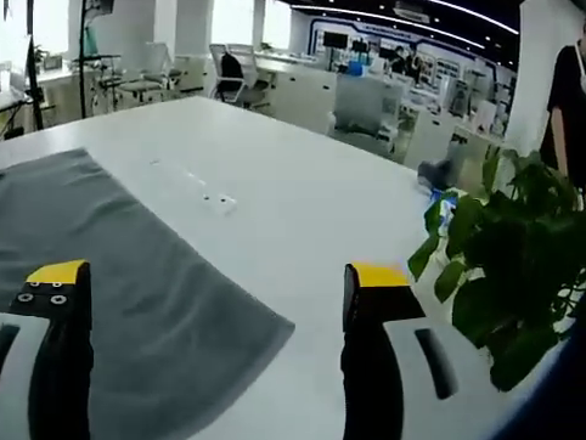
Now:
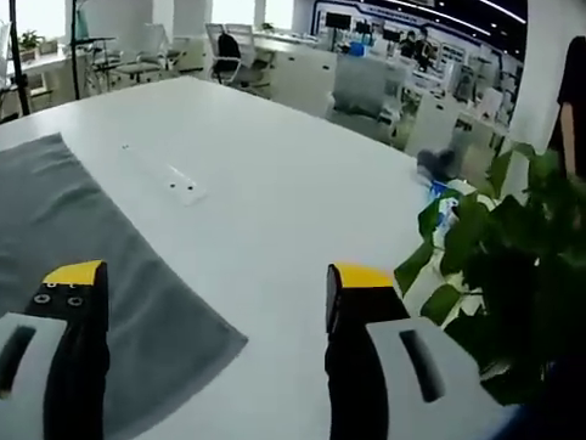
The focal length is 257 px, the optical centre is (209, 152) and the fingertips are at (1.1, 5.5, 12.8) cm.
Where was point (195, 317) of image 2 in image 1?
[246, 311]
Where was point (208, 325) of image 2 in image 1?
[259, 317]
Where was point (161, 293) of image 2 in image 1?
[212, 292]
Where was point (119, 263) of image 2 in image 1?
[166, 267]
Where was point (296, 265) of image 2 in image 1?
[323, 264]
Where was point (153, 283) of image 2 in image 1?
[204, 284]
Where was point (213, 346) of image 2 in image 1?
[265, 334]
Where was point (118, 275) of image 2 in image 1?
[168, 278]
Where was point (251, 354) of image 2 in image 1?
[297, 340]
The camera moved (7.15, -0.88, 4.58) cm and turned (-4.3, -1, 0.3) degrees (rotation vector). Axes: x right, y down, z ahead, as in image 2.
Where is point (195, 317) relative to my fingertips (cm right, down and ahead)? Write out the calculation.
Same point in image 1: (246, 311)
Lens distortion: too large to triangulate
Depth by eye ≈ 25.8 cm
Right of the camera ≈ -1.8 cm
Down from the camera ≈ 19.6 cm
Offset = (right, down, depth) - fingertips = (-1.8, 19.6, 25.8) - (1.1, 5.5, 12.8) = (-2.9, 14.1, 13.0) cm
Between the fingers? no
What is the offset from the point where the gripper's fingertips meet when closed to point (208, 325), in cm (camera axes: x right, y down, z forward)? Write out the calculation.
Same point in image 1: (259, 317)
Lens distortion: too large to triangulate
Depth by eye ≈ 25.1 cm
Right of the camera ≈ -0.2 cm
Down from the camera ≈ 20.2 cm
Offset = (right, down, depth) - fingertips = (-0.2, 20.2, 25.1) - (1.1, 5.5, 12.8) = (-1.3, 14.7, 12.3) cm
Between the fingers? no
